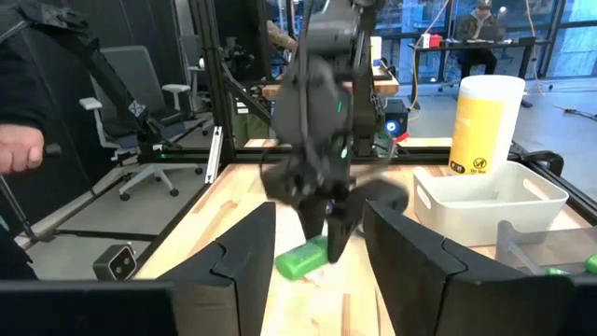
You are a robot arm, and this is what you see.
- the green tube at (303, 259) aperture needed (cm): 3.1
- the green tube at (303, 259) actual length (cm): 6.4
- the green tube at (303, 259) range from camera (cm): 35.3
